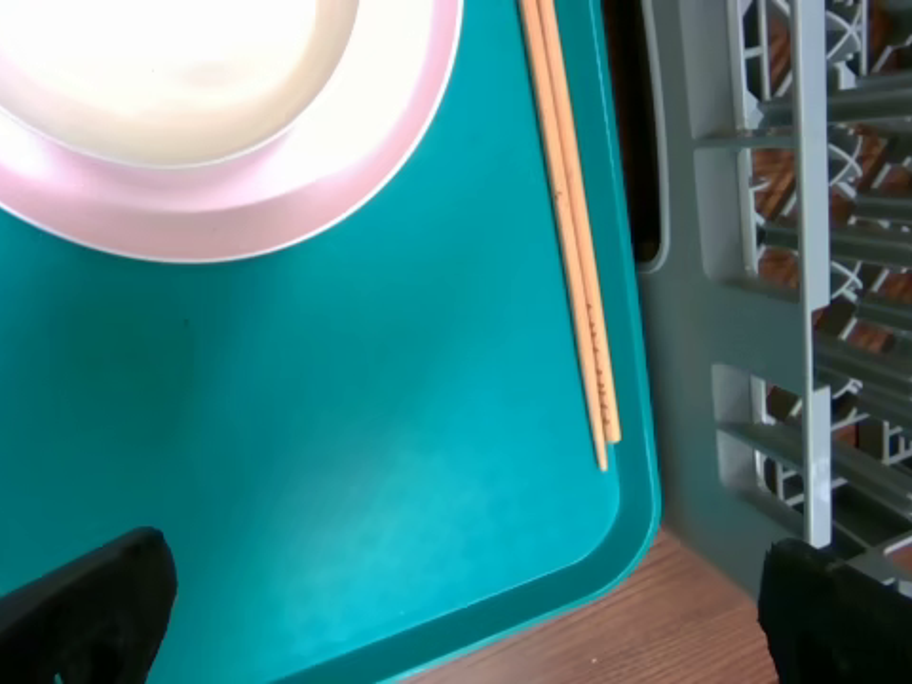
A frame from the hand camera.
Q: Give the straight-line distance between the white bowl located at x=160, y=84 and the tool tip. A rough figure will do. Use a full sentence.
A: The distance separating the white bowl located at x=160, y=84 from the fingertips is 20 cm.
Q: How much farther forward along the tool axis is the plate located at x=232, y=209 than the fingertips? A rough figure will do. Use a full sentence.
A: Projected onto the approach axis, the distance from the fingertips to the plate located at x=232, y=209 comes to 15 cm.
Q: To get the plate located at x=232, y=209 straight ahead of the gripper, up or down in its camera view? Use a full sentence.
A: In this camera frame, the fingers aim at the plate located at x=232, y=209 once they move up.
Q: Could you tell me how far to the left or right the plate located at x=232, y=209 is from the fingers? A rough figure will do. Use a full sentence.
A: The left-right offset of the plate located at x=232, y=209 with respect to the end effector is 9 cm to the left.
